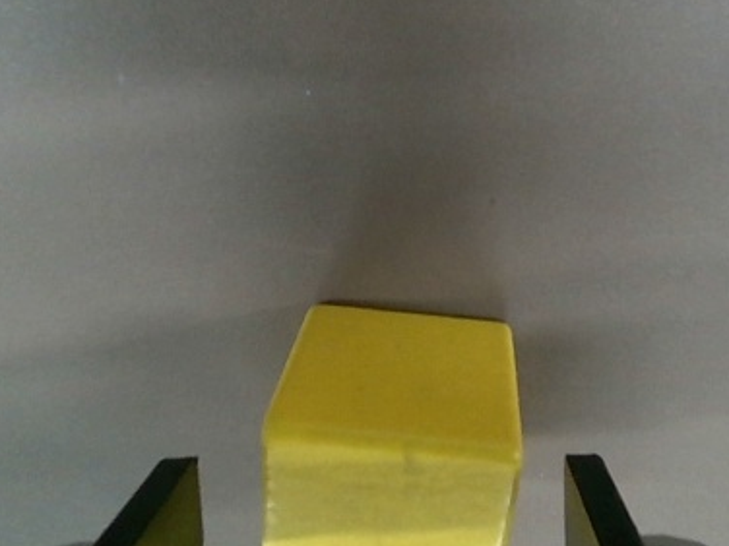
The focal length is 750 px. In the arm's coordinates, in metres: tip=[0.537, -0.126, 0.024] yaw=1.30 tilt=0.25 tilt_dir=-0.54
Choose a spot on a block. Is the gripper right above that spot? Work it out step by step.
Block: pixel (392, 485)
Where the gripper would land: (381, 481)
Offset right in the image ≈ 0.005 m
Offset up in the image ≈ 0.013 m
Image right, in the arm's axes = (cos(yaw), sin(yaw)) = (cos(1.30), sin(1.30)) = (0.267, 0.964)
Image up, in the arm's axes = (-sin(yaw), cos(yaw)) = (-0.964, 0.267)
Move = offset right × image right + offset up × image up = 0.005 × (0.267, 0.964) + 0.013 × (-0.964, 0.267) = (-0.011, 0.008) m
Goal = tip + move = (0.537, -0.126) + (-0.011, 0.008) = (0.526, -0.118) m
Distance to move = √((-0.011)² + 0.008²) = 0.014 m
Lined up (within 0.02 m)? 0.014 < 0.02, so yes
